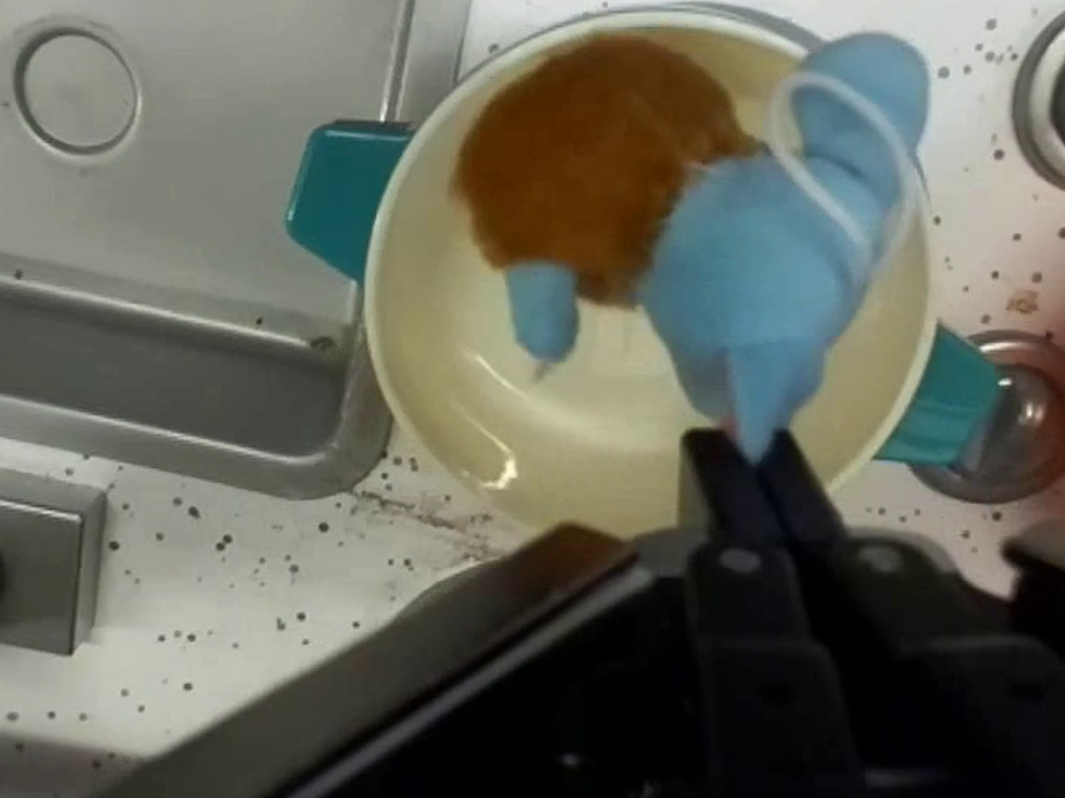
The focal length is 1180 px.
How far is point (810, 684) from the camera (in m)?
0.098
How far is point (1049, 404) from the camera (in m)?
0.332
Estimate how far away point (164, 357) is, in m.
0.387
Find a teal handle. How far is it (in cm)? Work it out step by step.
Location: (353, 147)
Endpoints: (318, 257), (364, 121)
Size in pixels = sqrt((364 - 318)^2 + (257 - 121)^2) = 144 px
Actual size: about 3.2 cm
Depth = focal length * actual size / size in pixels = 1180 * 3.2 / 144 = 26.2 cm
